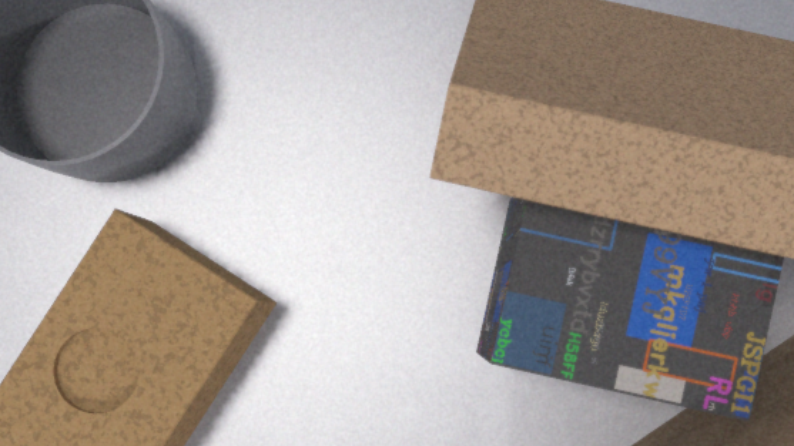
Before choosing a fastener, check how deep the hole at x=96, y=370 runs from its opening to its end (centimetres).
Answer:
0.4 centimetres
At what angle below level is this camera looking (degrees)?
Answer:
85°
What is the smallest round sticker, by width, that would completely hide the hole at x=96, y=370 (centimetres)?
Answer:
2.5 centimetres
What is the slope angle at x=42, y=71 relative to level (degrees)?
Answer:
0°
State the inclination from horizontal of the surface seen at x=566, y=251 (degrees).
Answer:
0°
